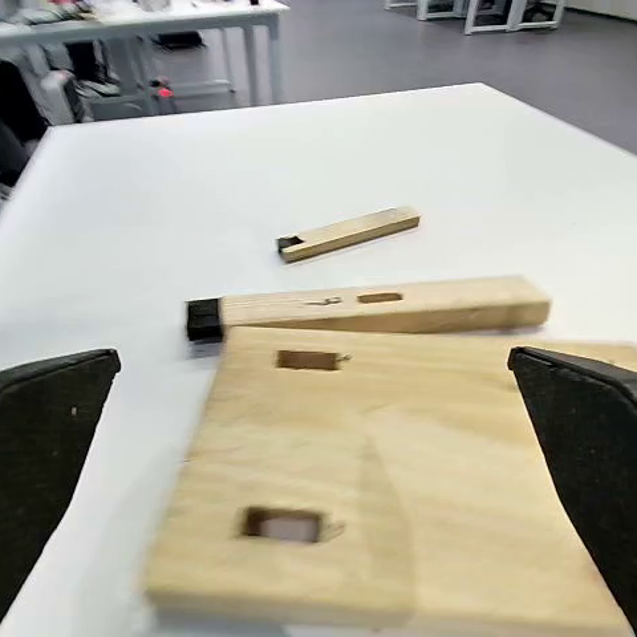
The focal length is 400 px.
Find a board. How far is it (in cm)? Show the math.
Location: (495, 301)
Edge pixels: (187, 321), (550, 300)
Size in the image = sqrt((550 - 187)^2 + (321 - 300)^2) = 364 px
True size: about 23.6 cm
Distance = focal length * true size / size in the image = 400 * 23.6 / 364 = 25.9 cm
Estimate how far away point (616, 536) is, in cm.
6.5
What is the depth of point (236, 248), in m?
0.363
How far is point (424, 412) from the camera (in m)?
0.195
